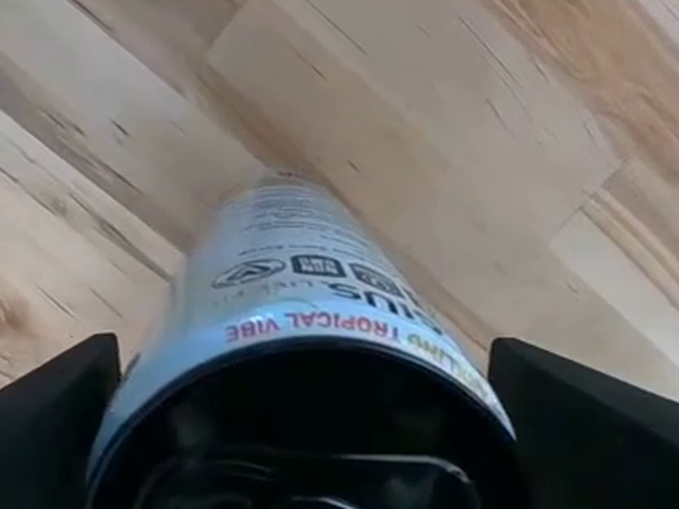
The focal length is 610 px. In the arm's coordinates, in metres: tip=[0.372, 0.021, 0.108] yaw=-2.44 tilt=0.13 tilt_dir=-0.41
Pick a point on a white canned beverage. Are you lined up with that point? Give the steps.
White canned beverage: pixel (303, 379)
Spot straight below the gripper: (320, 357)
Gap right in the image ≈ -0.003 m
Gap up in the image ≈ 0.013 m, ignoring height (the point only appears below the landing spot because of the viewpoint)
Image right, in the arm's axes = (cos(yaw), sin(yaw)) = (cos(-2.44), sin(-2.44)) = (-0.764, -0.645)
Image up, in the arm's axes = (-sin(yaw), cos(yaw)) = (0.645, -0.764)
Move = gap right × image right + gap up × image up = -0.003 × (-0.764, -0.645) + 0.013 × (0.645, -0.764) = (0.011, -0.008) m
New position = tip + move = (0.372, 0.021) + (0.011, -0.008) = (0.383, 0.013) m
Length of the move = √(0.011² + (-0.008)²) = 0.014 m
Lined up (within 0.02 m)? 0.014 < 0.02, so yes
